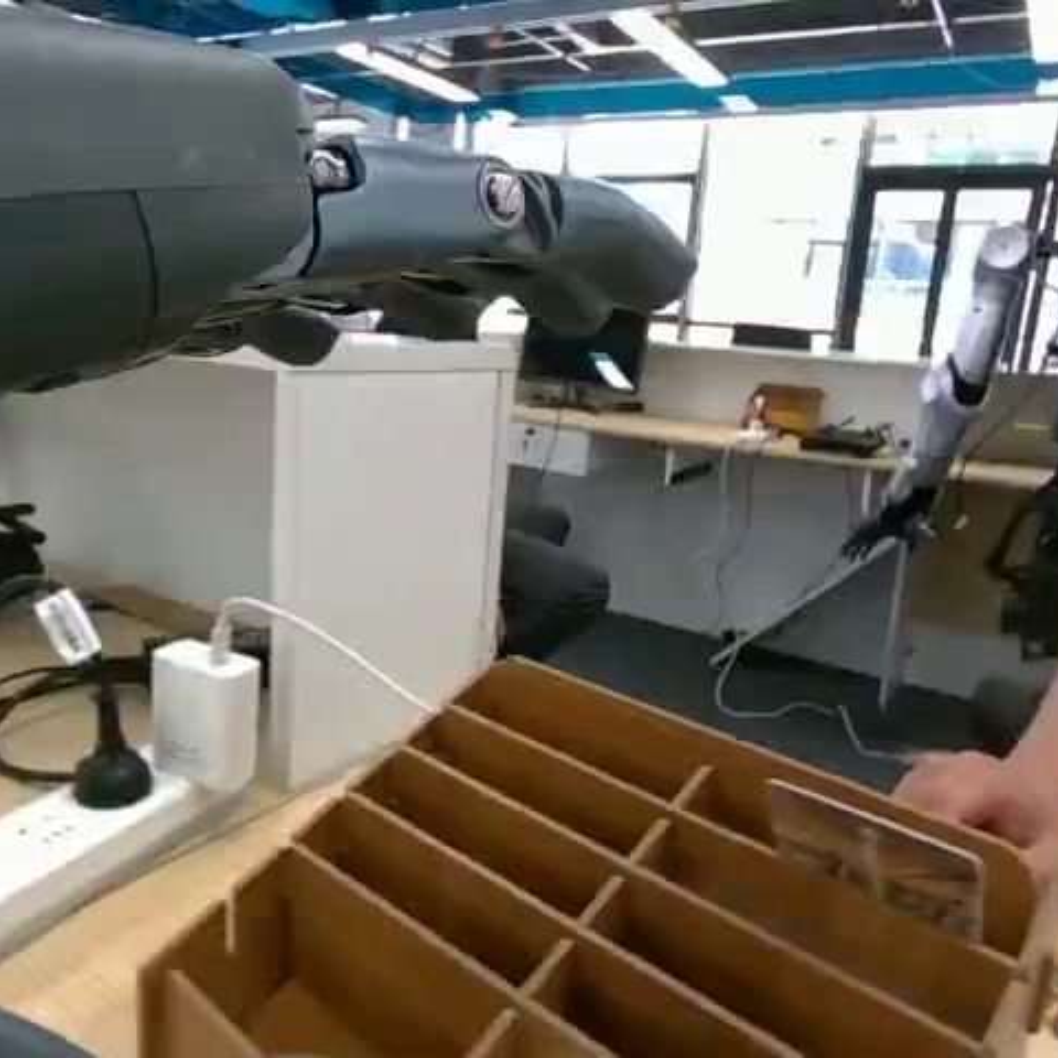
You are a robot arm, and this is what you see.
deeper object, the white charger vs the card at 907,869 - the white charger
the white charger grip opening - 5 centimetres
3D distance between the card at 907,869 and the white charger at 206,684 - 32 centimetres
